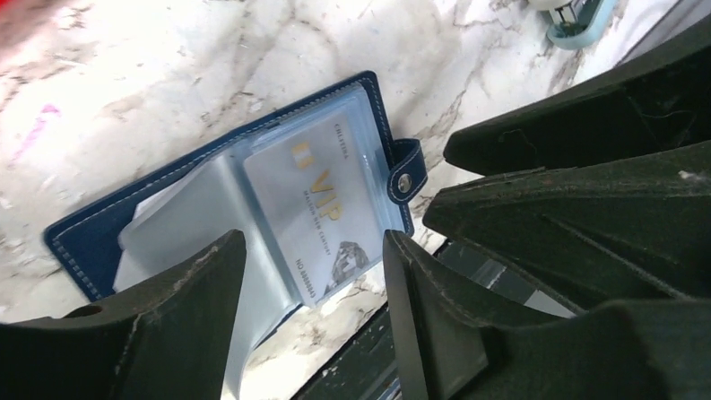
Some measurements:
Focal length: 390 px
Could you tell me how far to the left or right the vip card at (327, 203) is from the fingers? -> 0.004 m to the right
